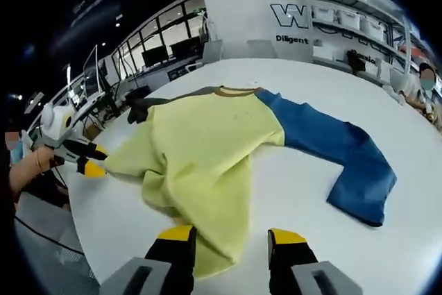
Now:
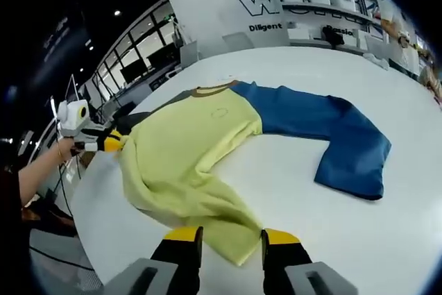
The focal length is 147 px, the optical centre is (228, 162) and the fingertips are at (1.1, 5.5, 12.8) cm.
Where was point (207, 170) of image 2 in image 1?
[225, 170]
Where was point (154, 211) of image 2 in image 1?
[159, 202]
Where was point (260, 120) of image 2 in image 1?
[283, 132]
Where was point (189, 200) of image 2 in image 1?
[199, 197]
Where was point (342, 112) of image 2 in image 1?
[359, 141]
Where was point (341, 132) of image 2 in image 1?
[355, 159]
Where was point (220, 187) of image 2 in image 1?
[237, 190]
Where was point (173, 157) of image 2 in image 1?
[190, 151]
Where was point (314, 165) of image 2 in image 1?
[328, 186]
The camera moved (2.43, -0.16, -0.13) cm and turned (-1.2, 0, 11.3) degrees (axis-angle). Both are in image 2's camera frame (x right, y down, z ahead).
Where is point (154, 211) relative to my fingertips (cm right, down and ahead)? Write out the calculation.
Same point in image 1: (159, 202)
Lens distortion: too large to triangulate
Depth ≈ 16.1 cm
Right of the camera ≈ -9.4 cm
Down from the camera ≈ 6.2 cm
From the fingertips = (right, down, depth) - fingertips = (-9.4, 6.2, 16.1) - (1.1, 5.5, 12.8) = (-10.5, 0.7, 3.3) cm
Would the fingertips close on that exact spot? no
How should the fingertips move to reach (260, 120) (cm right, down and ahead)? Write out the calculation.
Same point in image 1: (283, 132)
Lens distortion: too large to triangulate
Depth ≈ 20.3 cm
Right of the camera ≈ 4.6 cm
Down from the camera ≈ -6.1 cm
From the fingertips = (right, down, depth) - fingertips = (4.6, -6.1, 20.3) - (1.1, 5.5, 12.8) = (3.5, -11.6, 7.5) cm
Would the fingertips close on that exact spot? no
